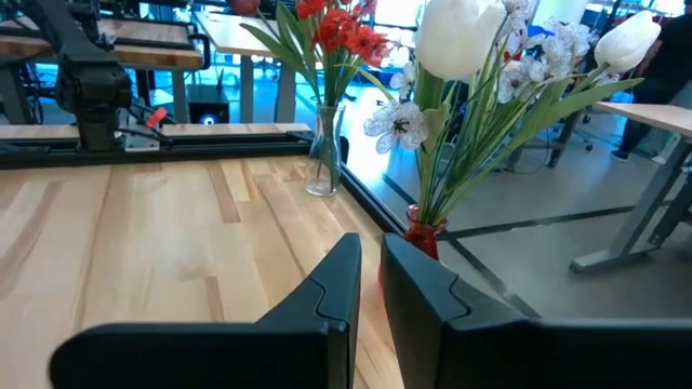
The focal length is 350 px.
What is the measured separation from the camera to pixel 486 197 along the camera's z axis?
2.565 metres

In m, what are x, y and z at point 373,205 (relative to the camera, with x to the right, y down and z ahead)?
(0.044, 0.022, 0.527)

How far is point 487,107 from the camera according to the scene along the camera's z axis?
31.1cm

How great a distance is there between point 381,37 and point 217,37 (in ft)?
4.687

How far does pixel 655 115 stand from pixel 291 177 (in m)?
1.850

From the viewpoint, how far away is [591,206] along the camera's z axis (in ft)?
8.704

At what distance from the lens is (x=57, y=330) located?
0.295 metres

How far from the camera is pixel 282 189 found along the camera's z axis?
1.847 feet

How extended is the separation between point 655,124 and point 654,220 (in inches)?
47.42

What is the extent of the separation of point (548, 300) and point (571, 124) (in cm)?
216.3

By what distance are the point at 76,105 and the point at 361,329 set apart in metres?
0.504

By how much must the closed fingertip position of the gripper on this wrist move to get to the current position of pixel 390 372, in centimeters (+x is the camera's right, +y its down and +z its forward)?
(3.0, 13.9, 19.5)

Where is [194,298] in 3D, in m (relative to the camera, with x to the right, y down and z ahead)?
(-0.148, 0.106, 0.345)

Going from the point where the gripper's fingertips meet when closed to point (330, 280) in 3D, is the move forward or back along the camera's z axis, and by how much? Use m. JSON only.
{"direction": "back", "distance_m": 0.036}

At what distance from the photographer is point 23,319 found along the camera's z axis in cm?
29.9

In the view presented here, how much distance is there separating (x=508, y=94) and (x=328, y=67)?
238 millimetres

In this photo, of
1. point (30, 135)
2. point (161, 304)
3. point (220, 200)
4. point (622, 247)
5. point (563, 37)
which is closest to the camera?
point (563, 37)

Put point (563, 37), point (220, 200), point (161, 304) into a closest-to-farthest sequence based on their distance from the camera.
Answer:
point (563, 37), point (161, 304), point (220, 200)

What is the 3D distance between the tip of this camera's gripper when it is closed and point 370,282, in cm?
30.5

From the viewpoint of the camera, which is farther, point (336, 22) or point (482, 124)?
point (336, 22)

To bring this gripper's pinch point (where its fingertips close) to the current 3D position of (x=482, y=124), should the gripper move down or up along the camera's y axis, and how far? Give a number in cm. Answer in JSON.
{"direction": "up", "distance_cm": 7.9}

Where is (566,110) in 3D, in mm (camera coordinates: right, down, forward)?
(187, -68, 294)

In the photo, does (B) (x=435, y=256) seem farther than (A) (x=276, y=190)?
No

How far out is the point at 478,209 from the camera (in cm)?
238.1

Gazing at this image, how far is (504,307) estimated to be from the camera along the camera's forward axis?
0.063 metres

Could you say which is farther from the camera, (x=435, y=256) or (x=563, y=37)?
(x=435, y=256)

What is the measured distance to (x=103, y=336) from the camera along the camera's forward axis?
0.034 m
